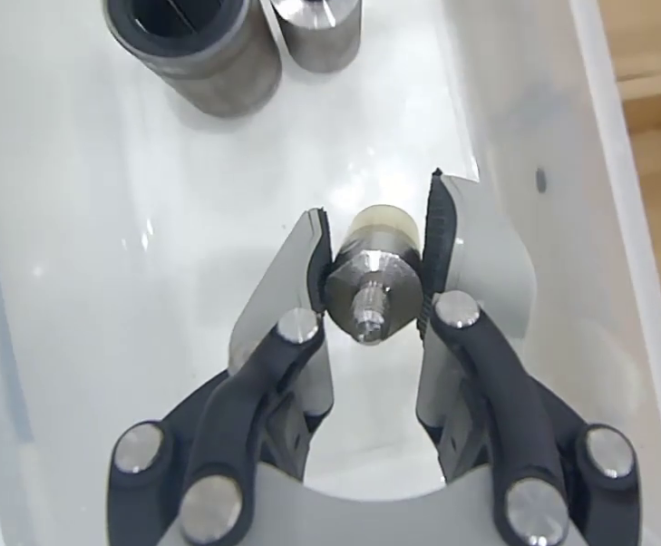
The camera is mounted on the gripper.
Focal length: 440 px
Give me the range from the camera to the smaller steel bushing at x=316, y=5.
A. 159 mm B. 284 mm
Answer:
A.
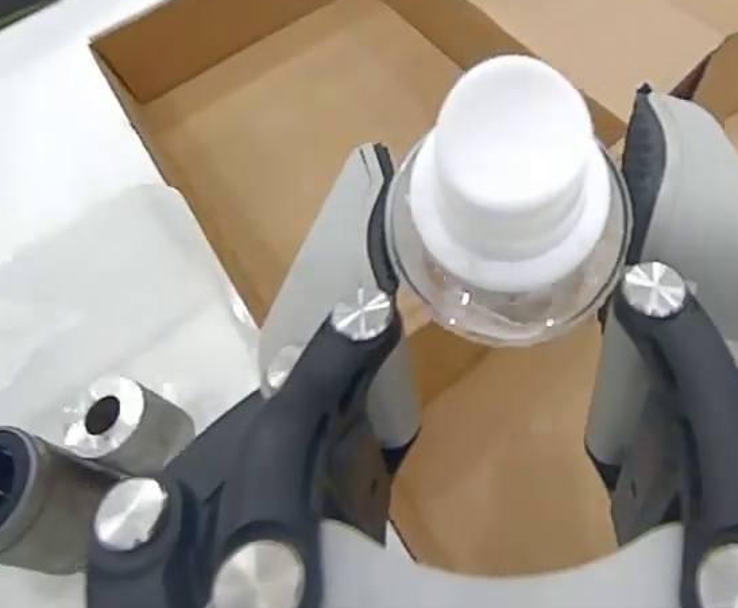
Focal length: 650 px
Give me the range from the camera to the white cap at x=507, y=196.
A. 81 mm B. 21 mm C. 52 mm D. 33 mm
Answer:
A.
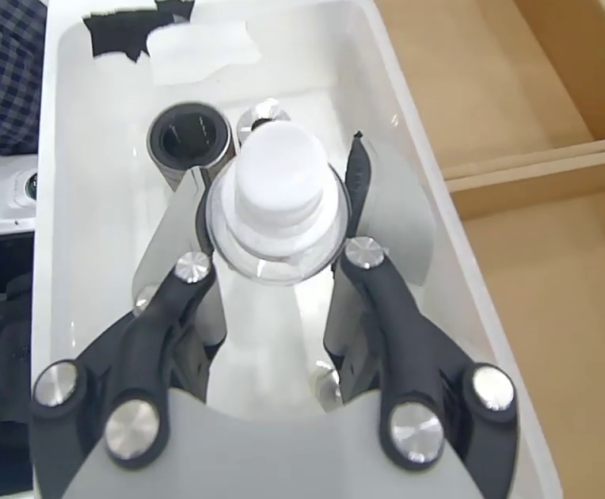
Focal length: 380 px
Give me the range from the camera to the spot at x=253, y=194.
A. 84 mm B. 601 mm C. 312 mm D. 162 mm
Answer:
A.
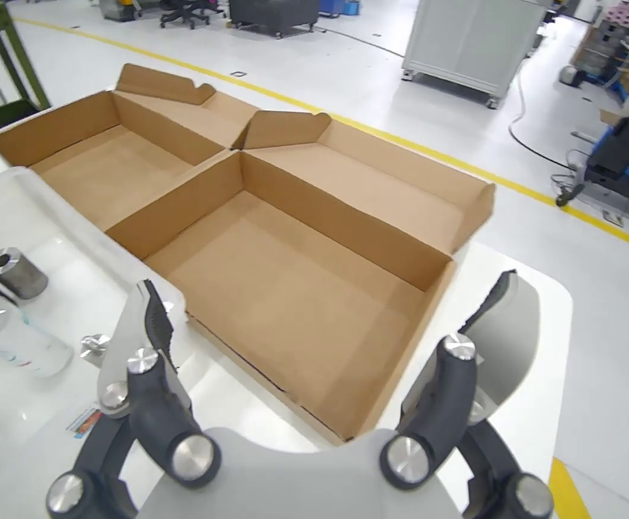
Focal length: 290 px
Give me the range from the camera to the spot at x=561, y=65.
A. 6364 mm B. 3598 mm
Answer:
B.
